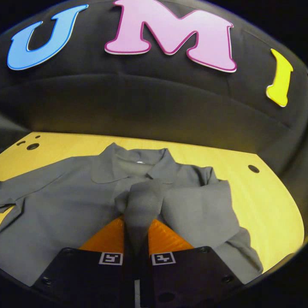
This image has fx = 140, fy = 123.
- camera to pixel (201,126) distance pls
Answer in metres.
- 0.456m.
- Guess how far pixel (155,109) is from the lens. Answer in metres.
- It's 0.409m away.
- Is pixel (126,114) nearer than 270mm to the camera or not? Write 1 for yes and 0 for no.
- 0
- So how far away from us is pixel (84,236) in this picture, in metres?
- Its depth is about 0.154m.
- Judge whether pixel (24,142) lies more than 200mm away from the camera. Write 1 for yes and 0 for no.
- 1
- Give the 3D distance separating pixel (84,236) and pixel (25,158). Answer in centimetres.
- Around 38.2cm.
